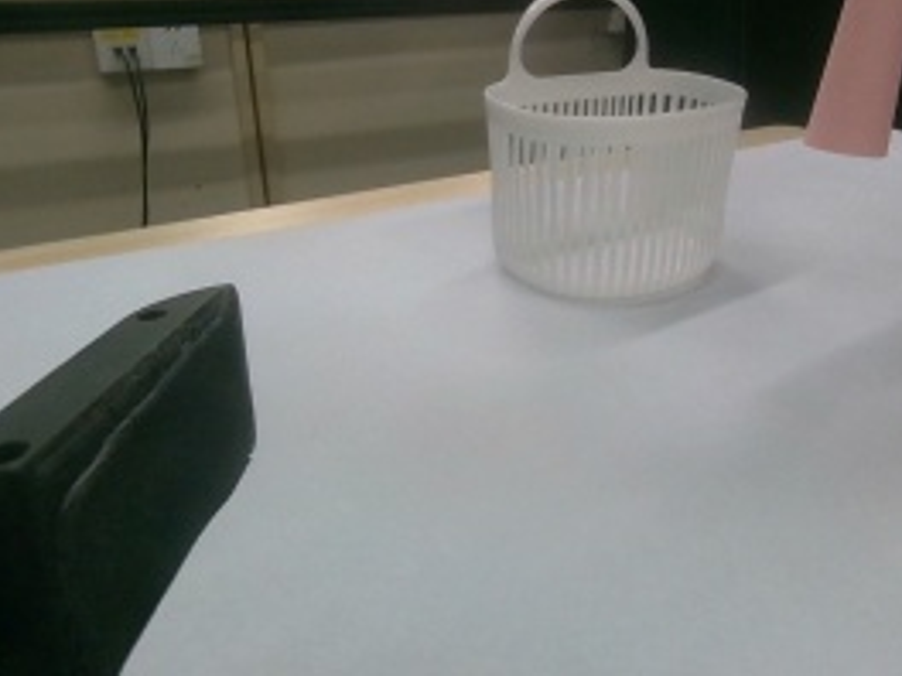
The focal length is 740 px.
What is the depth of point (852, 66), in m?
0.27
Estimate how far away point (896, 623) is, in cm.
20.0
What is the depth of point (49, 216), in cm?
131.9
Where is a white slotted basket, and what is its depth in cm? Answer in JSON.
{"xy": [616, 179], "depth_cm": 33.3}
